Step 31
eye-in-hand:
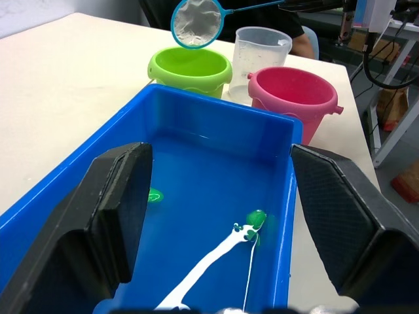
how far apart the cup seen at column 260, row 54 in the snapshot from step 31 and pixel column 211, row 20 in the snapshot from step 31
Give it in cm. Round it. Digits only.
9
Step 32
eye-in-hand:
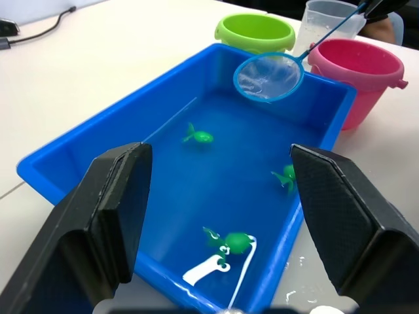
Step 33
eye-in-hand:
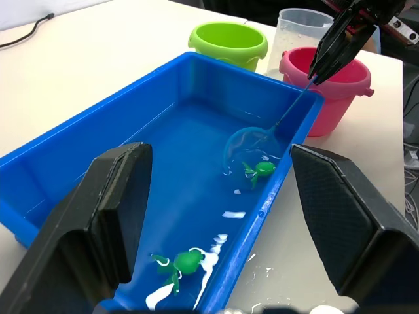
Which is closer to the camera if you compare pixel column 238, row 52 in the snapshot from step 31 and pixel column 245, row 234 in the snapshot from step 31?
pixel column 245, row 234 in the snapshot from step 31
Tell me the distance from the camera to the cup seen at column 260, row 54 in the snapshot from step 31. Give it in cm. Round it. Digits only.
38
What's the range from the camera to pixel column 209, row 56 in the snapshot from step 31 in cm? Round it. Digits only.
36
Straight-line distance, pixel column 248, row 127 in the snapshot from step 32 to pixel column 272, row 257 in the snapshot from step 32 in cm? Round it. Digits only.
19
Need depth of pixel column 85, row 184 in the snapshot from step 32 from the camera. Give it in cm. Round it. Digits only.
6
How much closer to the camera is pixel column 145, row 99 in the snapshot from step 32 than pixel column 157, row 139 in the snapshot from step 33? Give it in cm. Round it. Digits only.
5
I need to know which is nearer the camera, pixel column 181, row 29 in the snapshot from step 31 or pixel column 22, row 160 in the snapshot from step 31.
pixel column 22, row 160 in the snapshot from step 31
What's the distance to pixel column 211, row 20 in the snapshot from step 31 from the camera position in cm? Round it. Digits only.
36
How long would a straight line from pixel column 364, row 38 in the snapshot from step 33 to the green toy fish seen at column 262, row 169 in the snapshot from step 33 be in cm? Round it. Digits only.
15
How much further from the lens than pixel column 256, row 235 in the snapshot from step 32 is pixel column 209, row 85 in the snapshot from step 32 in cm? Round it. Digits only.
13
